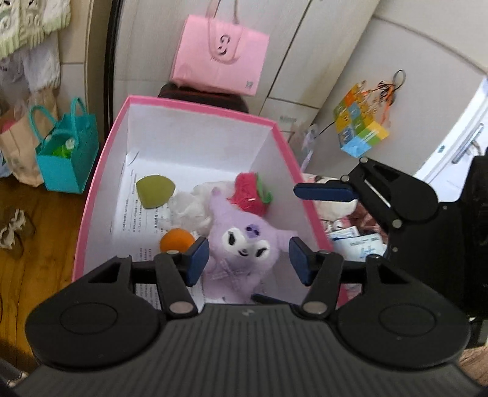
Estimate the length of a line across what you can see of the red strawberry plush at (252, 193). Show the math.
True size ≈ 5.1 cm
Edge pixels: (234, 186), (271, 200)
Apparent size = sqrt((271 - 234)^2 + (200 - 186)^2) = 40 px
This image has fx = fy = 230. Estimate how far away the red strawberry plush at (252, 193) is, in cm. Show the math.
Depth = focal length * true size / apparent size = 230 * 5.1 / 40 = 29.3 cm
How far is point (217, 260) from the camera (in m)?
0.208
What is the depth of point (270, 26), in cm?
73.2
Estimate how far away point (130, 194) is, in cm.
26.6
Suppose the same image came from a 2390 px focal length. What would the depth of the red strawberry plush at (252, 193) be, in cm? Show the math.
Depth = focal length * true size / apparent size = 2390 * 5.1 / 40 = 304.7 cm
